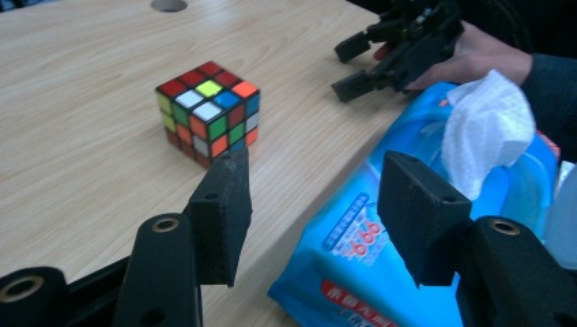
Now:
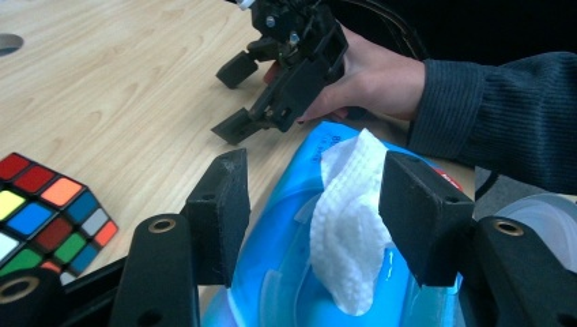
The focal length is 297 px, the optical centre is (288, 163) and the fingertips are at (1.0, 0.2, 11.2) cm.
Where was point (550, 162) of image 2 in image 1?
out of view
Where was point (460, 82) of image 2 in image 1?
[566, 73]
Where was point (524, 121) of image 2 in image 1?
out of view
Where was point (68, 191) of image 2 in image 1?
[249, 89]
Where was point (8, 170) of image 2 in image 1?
[208, 70]
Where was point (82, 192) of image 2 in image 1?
[256, 94]
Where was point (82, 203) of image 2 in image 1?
[253, 102]
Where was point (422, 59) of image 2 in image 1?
[530, 52]
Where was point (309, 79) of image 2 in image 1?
[428, 51]
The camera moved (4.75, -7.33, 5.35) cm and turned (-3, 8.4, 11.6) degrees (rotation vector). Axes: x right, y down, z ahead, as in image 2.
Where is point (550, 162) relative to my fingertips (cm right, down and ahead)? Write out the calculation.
Match in image 1: out of view, so can't triangulate
Estimated depth ≈ 23.5 cm
Right of the camera ≈ 21.0 cm
Down from the camera ≈ -0.1 cm
Offset = (right, down, depth) - fingertips = (21.0, -0.1, 23.5) - (1.0, 0.2, 11.2) = (20.0, -0.3, 12.3) cm
If I closed now, would that point be between the fingertips? no
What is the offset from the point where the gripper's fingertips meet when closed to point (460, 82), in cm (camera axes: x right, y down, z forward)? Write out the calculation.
Match in image 1: (566, 73)
Lens distortion: small
Corrected for the turn = (566, 73) rotated by (3, -8.4, -11.6) degrees = (476, 21)
Parallax in y = 21 - 82 = -61 px
Pixels from centre = 21 - 163 = -142 px
Depth = (focal length × move down - pixels from centre × move ahead) / parallax = (297 × (-7.33) - (-142) × 5.35) / (-61) = (-2177.01 - (-759.7)) / (-61) = -1417.31 / (-61) = 23.2 cm
Right of the camera ≈ 13.6 cm
Down from the camera ≈ -6.5 cm
Offset = (right, down, depth) - fingertips = (13.6, -6.5, 23.2) - (1.0, 0.2, 11.2) = (12.6, -6.7, 12.0) cm
If I closed now, would that point be between the fingertips? no
